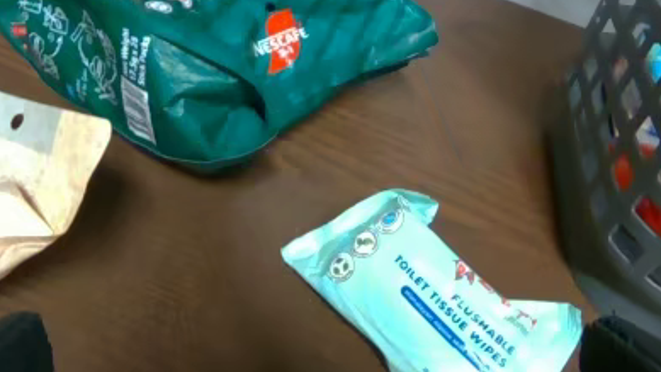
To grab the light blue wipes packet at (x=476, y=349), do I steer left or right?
right
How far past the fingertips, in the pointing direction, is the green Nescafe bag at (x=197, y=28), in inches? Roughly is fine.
8 in
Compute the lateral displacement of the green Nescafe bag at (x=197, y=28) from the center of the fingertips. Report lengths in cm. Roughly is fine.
6 cm left
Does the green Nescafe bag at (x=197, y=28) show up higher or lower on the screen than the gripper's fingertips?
higher
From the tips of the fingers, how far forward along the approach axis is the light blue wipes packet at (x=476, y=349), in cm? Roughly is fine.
9 cm
